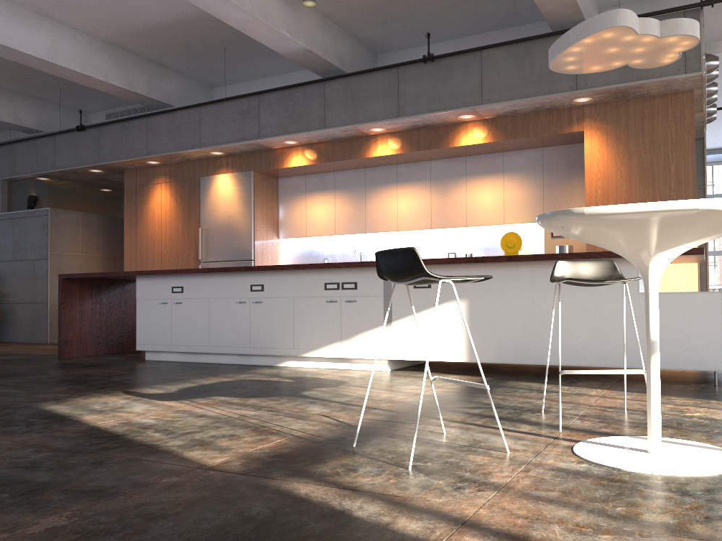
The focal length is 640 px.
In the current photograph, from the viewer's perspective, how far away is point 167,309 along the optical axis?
6.79m

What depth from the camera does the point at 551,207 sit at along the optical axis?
7489mm

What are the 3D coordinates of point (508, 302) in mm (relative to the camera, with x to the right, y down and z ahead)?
(1172, 257, 5010)

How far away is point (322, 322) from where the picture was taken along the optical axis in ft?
19.2

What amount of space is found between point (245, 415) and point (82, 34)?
655cm

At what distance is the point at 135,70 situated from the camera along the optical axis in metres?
8.81

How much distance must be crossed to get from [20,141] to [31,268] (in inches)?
81.0

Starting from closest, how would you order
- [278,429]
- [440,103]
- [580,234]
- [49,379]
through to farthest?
[580,234]
[278,429]
[49,379]
[440,103]

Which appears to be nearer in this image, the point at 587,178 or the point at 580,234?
the point at 580,234

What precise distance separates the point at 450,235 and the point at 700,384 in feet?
14.1

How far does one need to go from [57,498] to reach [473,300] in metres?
3.65

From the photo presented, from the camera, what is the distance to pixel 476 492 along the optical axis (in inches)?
79.3

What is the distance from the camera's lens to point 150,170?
9958 millimetres

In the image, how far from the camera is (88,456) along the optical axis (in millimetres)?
2617

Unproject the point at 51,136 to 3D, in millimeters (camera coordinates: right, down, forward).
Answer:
(-4895, -2112, 10356)

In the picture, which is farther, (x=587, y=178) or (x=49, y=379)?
(x=587, y=178)

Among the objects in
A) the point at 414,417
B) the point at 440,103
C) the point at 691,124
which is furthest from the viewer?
the point at 440,103

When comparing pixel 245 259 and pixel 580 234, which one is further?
pixel 245 259

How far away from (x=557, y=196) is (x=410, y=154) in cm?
187

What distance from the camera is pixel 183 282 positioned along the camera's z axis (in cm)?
670

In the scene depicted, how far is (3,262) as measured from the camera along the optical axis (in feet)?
35.6

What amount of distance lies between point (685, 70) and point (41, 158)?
368 inches

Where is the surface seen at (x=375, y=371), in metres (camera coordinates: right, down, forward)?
(0.13, 0.88, 5.52)
